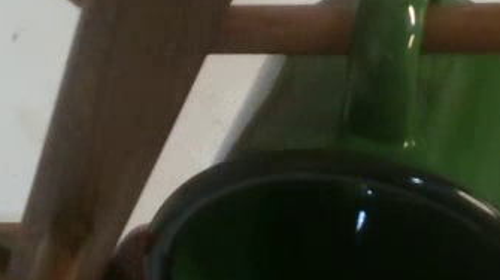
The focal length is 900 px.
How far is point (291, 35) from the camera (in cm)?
15.5
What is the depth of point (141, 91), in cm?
16.4
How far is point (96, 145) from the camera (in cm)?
17.9
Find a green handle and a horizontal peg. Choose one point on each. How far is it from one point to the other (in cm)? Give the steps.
Green handle: at (394, 30), depth ≈ 15.0 cm
Horizontal peg: at (476, 27), depth ≈ 15.5 cm
Gap in the image plane ≈ 1.4 cm
Depth gap = 15.5 - 15.0 = 0.5 cm
Straight-line distance = sqrt(gap in the image plane^2 + depth gap^2) = sqrt(1.4^2 + 0.5^2) = 1.5 cm
